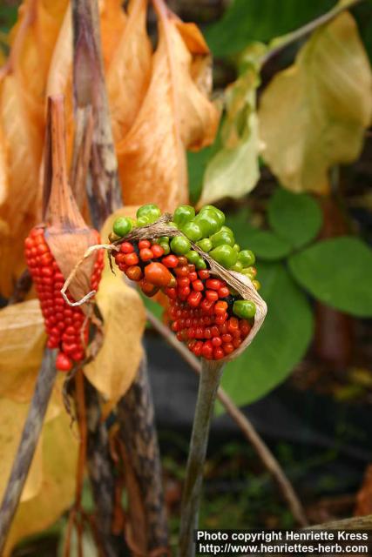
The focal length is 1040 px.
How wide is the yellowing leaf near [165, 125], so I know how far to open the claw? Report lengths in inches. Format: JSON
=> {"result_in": 1.4}
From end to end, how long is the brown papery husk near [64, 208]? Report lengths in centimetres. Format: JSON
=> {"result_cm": 8.2}
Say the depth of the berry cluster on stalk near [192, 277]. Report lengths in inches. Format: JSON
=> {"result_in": 12.4}
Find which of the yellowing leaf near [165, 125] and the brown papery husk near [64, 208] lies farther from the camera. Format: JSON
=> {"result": "yellowing leaf"}
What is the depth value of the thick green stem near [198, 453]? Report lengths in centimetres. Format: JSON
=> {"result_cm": 36.8}
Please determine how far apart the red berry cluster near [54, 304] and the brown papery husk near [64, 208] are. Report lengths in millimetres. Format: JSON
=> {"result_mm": 36}
